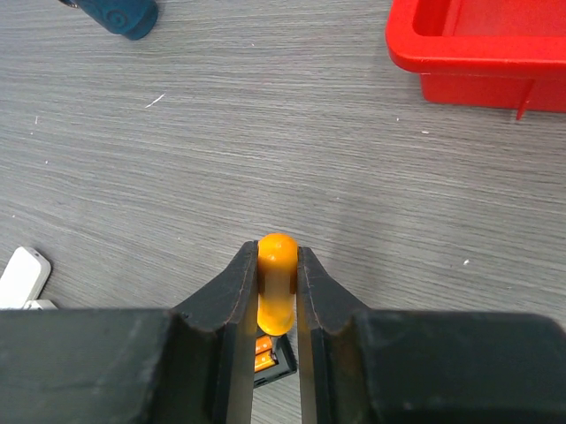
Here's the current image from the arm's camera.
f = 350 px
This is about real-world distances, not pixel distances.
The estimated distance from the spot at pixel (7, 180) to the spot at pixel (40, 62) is 6.2 inches.
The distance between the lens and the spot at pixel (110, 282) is 12.4 inches.
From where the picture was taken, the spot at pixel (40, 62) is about 17.3 inches away.
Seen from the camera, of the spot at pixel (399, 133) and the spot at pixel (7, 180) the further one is the spot at pixel (7, 180).
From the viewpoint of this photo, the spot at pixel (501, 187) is 8.3 inches away.
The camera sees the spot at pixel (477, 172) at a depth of 8.6 inches.
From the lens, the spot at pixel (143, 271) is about 11.9 inches away.
